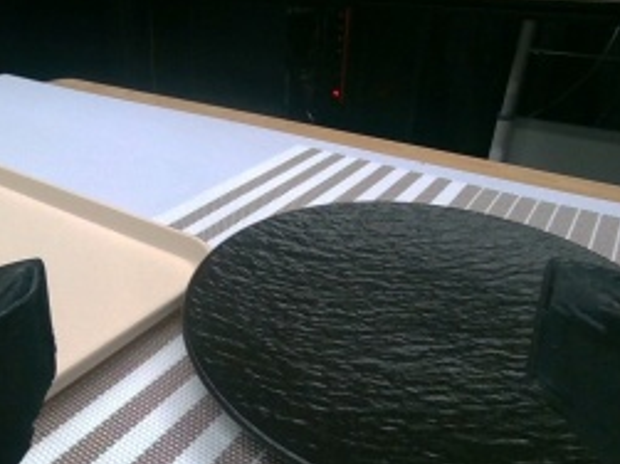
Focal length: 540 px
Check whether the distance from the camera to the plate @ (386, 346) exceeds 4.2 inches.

Yes.

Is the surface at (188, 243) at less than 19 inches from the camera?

Yes.

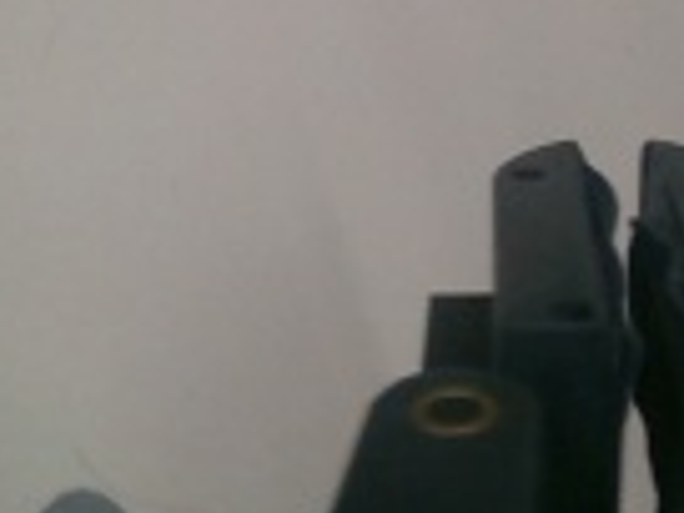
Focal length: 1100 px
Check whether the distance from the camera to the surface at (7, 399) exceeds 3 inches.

Yes.

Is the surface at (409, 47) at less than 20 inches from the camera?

Yes.

